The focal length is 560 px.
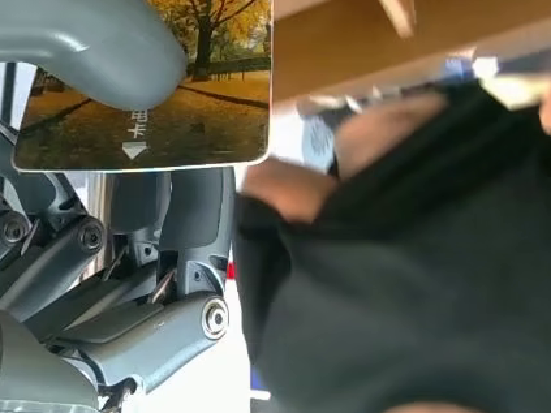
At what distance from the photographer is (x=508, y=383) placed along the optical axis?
1.982 feet

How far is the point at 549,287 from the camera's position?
614 millimetres

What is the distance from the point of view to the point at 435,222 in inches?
25.16

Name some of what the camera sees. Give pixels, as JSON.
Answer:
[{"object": "hotel card", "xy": [220, 31]}]

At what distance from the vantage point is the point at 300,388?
674 millimetres

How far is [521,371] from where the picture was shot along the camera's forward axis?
0.604 meters
